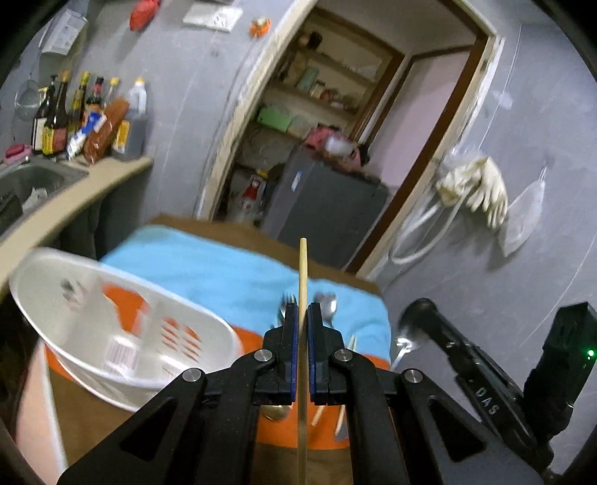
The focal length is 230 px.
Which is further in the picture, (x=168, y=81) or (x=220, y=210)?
(x=220, y=210)

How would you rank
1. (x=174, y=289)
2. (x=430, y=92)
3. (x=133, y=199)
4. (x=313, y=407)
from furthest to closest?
1. (x=430, y=92)
2. (x=133, y=199)
3. (x=174, y=289)
4. (x=313, y=407)

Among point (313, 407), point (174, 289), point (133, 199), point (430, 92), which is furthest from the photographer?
point (430, 92)

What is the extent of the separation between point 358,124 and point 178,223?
1.845 meters

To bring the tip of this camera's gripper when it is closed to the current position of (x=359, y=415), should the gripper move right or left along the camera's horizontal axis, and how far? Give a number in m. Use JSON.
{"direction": "right", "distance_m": 0.017}

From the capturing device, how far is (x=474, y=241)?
0.633 metres

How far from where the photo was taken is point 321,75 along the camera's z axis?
5.072ft

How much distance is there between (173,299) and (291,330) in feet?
0.344

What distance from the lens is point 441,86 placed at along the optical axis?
92.3cm

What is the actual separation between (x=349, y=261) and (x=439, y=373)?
935 mm

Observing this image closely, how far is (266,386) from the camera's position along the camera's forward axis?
0.219 feet

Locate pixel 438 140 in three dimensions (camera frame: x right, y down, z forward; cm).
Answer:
(55.8, -45.2, 72.3)

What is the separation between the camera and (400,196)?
0.889 m

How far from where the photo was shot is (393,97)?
1.459m

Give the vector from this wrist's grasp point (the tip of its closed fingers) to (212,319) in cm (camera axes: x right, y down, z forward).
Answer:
(-6.1, 1.3, 1.8)

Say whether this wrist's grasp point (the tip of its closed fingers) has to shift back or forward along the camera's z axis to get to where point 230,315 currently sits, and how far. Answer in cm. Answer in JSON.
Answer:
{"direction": "forward", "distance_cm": 17.0}

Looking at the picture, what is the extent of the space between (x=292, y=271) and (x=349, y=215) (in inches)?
35.45

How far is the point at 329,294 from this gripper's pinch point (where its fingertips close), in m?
0.278

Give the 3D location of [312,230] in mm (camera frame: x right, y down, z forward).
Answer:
(68, -119, 1252)

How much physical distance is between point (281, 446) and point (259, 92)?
814 millimetres

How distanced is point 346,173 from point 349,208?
0.650ft

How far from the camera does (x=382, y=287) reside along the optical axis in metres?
1.017

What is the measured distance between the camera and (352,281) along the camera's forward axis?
50.5 cm

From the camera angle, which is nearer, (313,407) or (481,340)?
(313,407)

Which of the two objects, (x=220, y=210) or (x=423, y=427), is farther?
(x=220, y=210)

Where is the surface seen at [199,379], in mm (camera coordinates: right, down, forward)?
(-34, 43, 63)

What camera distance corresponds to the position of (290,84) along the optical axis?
1529 millimetres
